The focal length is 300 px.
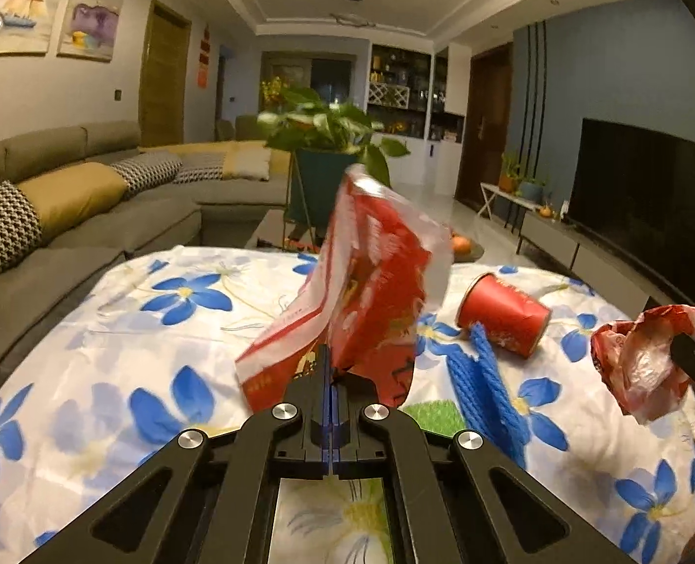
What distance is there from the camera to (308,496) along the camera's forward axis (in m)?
0.133

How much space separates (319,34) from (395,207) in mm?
5156

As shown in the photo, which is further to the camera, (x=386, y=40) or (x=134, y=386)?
(x=386, y=40)

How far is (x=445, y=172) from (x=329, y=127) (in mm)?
4271

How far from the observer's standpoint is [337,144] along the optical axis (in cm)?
47.9

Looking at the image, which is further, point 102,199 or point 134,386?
point 102,199

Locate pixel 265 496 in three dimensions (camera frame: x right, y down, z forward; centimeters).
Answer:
(-1.8, 4.9, 5.3)

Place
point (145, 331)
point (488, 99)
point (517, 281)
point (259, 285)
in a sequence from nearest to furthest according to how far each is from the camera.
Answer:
point (145, 331) → point (259, 285) → point (517, 281) → point (488, 99)

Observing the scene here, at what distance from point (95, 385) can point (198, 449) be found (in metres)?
0.160

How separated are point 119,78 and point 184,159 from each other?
983 mm

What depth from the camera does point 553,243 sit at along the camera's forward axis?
176.0cm

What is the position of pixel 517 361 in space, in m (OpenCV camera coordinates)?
(0.160, 0.074, 0.241)

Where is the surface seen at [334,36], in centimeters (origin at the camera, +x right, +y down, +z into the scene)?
(-15.0, -390.3, 359.8)

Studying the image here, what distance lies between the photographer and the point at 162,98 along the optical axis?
2.151m

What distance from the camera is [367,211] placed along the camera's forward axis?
10.7cm

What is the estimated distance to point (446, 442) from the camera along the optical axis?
7.4cm

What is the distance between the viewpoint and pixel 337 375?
103 millimetres

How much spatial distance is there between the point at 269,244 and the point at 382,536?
2.535 ft

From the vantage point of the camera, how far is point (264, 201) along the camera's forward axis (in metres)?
1.396

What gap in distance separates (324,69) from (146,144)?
3219mm

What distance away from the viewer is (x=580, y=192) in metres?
1.660

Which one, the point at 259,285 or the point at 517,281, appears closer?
the point at 259,285

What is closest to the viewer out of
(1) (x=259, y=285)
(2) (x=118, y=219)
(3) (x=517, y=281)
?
(1) (x=259, y=285)
